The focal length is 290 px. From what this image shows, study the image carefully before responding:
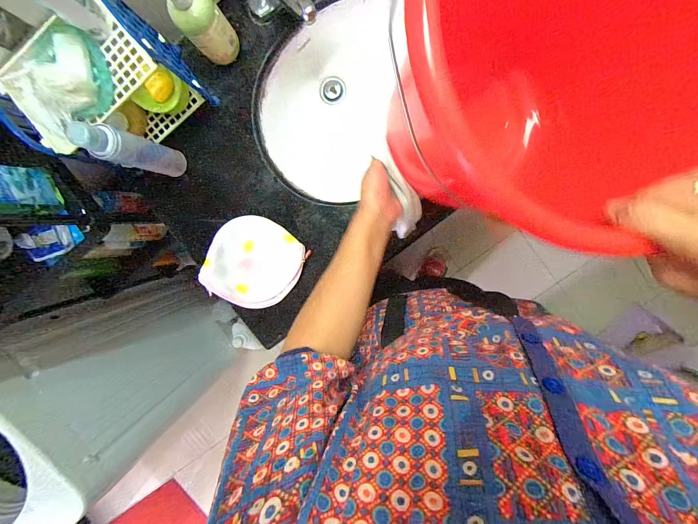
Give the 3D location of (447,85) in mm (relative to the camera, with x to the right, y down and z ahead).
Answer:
(58, -104, 174)

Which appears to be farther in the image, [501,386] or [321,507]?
[501,386]

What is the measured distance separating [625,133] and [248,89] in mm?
609

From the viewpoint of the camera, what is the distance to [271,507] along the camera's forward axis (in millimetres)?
170

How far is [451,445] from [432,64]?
23.5 cm

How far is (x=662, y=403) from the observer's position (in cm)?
19.5

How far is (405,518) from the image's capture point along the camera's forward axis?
15.8 cm

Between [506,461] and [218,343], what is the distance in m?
1.282

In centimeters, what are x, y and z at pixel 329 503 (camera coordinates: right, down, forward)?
(-1.1, 14.1, 17.2)

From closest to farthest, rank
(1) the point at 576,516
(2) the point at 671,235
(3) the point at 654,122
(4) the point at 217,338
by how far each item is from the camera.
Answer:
(1) the point at 576,516, (2) the point at 671,235, (3) the point at 654,122, (4) the point at 217,338

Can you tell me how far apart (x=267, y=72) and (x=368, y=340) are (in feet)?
1.779

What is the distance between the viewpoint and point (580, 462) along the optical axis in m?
0.173

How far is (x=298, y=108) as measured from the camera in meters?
0.704

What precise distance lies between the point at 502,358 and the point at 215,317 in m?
1.247

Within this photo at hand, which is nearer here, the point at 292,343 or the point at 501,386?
the point at 501,386

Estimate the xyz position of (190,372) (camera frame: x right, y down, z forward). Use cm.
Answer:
(-60.6, 42.3, 112.8)

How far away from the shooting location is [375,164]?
42.3cm

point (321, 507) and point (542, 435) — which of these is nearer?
point (321, 507)

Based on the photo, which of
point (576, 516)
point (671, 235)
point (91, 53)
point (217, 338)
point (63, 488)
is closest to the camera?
point (576, 516)

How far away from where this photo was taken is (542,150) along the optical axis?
0.455 metres

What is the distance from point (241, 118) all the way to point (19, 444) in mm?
698

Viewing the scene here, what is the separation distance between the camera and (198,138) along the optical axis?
0.581 m

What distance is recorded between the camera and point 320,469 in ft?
0.626
